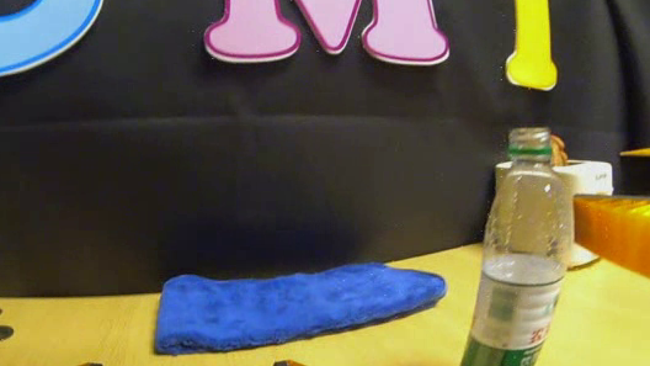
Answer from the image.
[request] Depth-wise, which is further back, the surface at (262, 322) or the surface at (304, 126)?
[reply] surface at (304, 126)
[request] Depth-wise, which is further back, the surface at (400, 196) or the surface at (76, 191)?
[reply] surface at (400, 196)
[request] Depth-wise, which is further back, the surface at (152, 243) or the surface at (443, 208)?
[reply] surface at (443, 208)
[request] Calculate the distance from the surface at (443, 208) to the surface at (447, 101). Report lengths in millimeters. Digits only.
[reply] 186
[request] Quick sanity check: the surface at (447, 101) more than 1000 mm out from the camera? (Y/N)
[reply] N
